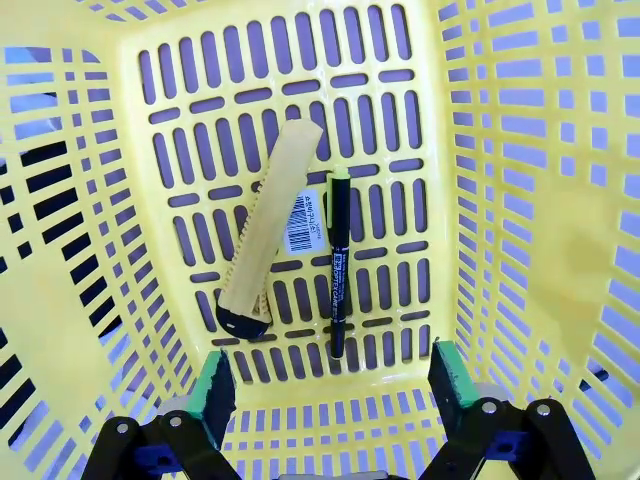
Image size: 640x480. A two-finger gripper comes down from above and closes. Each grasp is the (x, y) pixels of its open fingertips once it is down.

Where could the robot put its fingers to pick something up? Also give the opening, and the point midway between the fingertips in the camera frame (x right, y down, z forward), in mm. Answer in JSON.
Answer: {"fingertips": [[226, 222], [300, 241]], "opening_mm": 47, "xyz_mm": [-34, -6, 219]}

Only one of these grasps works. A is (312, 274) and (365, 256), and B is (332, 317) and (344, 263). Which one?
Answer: A

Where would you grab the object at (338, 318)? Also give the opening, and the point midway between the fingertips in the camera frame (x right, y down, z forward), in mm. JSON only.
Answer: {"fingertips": [[313, 272], [364, 269]], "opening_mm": 32, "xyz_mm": [13, 18, 230]}

